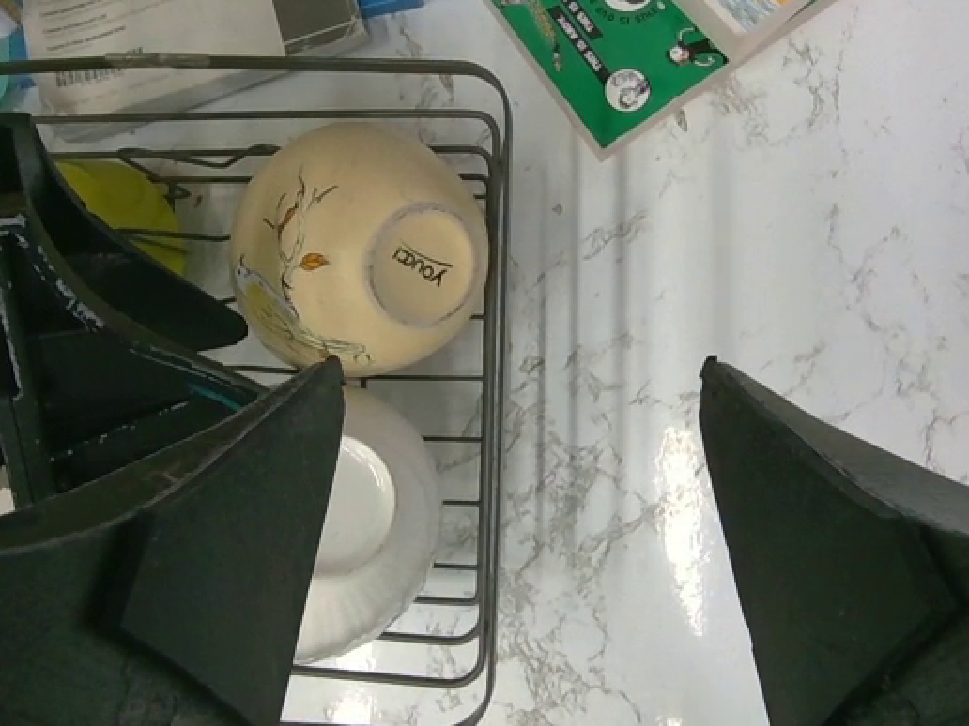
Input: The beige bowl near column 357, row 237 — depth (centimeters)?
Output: 26.7 centimeters.
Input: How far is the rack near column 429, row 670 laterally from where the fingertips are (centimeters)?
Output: Left by 4.8 centimeters.
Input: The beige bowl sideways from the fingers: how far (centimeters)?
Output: Left by 5.9 centimeters.
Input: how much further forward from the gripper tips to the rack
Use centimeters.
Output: 0.7 centimeters.
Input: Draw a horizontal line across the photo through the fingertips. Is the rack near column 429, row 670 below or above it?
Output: Below.
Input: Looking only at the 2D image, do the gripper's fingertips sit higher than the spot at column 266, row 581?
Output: Yes.
